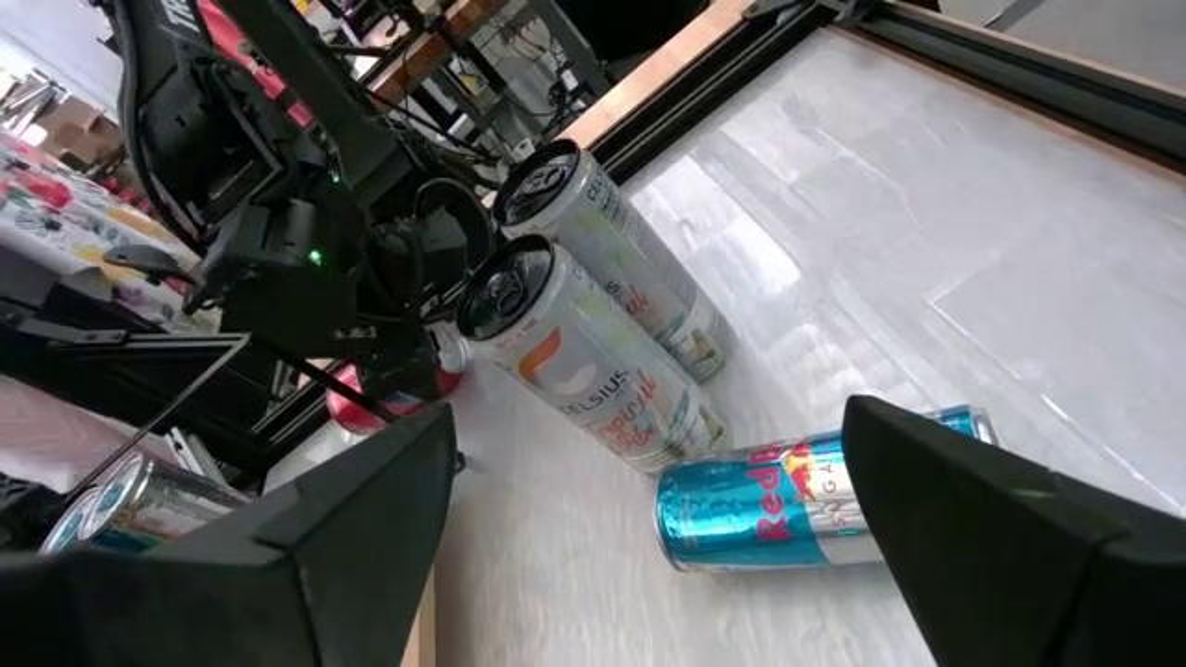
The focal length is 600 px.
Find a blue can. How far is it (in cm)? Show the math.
Pixel: (814, 491)
Opposite edges: (756, 447), (771, 567)
Apparent span = √((771 - 756)² + (567 - 447)²) = 121 px
True span ≈ 4.8 cm
Depth = focal length × true span / apparent span = 600 × 4.8 / 121 = 23.8 cm
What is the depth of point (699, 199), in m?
0.477
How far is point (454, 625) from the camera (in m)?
0.381
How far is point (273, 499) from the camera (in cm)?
6.6
